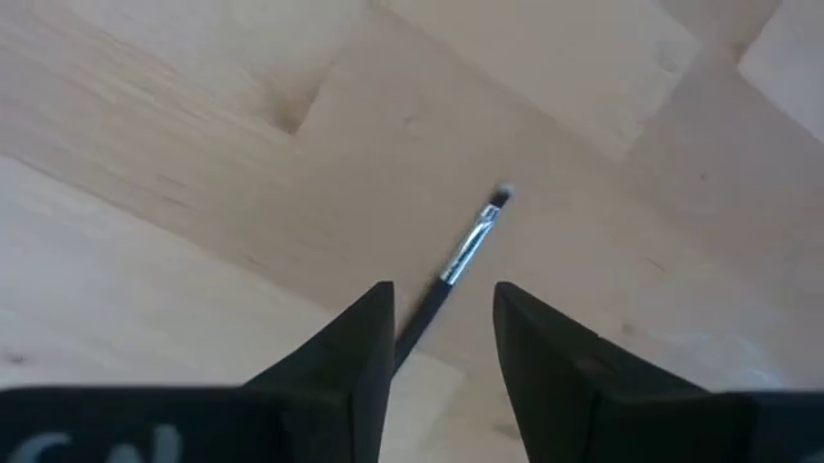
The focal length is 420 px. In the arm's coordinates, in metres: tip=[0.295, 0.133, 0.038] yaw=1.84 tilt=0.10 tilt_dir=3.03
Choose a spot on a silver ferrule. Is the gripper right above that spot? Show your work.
Silver ferrule: pixel (458, 263)
Spot straight below the gripper: (434, 252)
Offset right in the image ≈ 0.008 m
Offset up in the image ≈ -0.003 m
Image right, in the arm's axes = (cos(yaw), sin(yaw)) = (cos(1.84), sin(1.84)) = (-0.266, 0.964)
Image up, in the arm's axes = (-sin(yaw), cos(yaw)) = (-0.964, -0.266)
Move = offset right × image right + offset up × image up = 0.008 × (-0.266, 0.964) + (-0.003) × (-0.964, -0.266) = (0.001, 0.009) m
Target = tip + move = (0.295, 0.133) + (0.001, 0.009) = (0.296, 0.142) m
Length of the move = √(0.001² + 0.009²) = 0.009 m
Lined up (within 0.02 m)? 0.009 < 0.02, so yes
